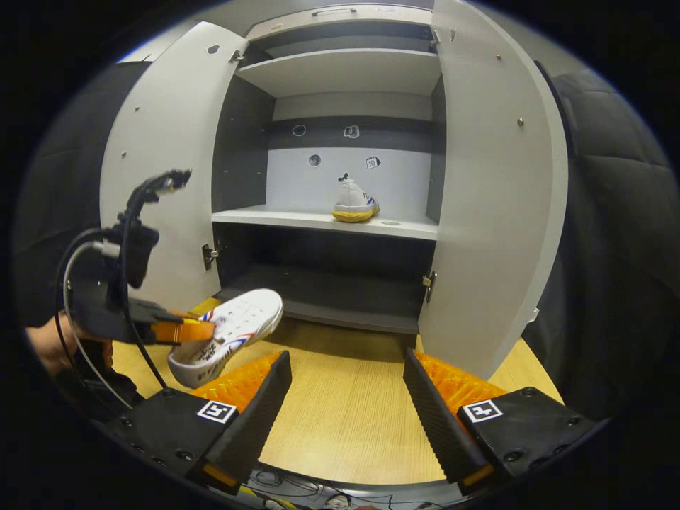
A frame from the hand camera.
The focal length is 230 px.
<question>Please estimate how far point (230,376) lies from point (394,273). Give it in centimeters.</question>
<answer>Just about 60.9 cm.</answer>
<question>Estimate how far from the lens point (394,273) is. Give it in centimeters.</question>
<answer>66.4 cm.</answer>
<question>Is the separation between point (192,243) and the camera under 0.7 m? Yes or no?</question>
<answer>Yes</answer>
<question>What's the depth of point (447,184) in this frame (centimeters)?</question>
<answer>That's 31.7 cm.</answer>
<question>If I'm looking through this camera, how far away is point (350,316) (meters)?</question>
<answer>It's about 0.433 m away.</answer>
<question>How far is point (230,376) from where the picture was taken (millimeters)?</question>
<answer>Approximately 99 mm.</answer>
